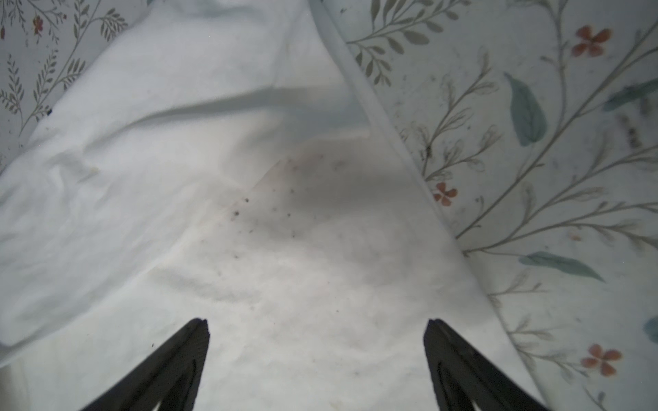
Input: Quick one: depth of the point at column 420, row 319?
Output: Approx. 131 millimeters
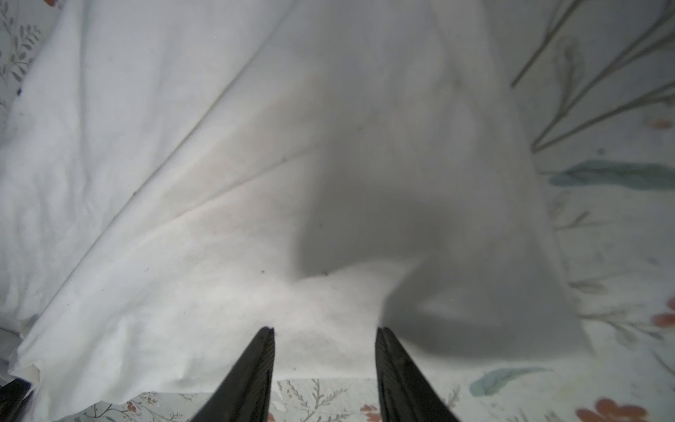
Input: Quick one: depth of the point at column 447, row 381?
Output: Approx. 108 millimeters
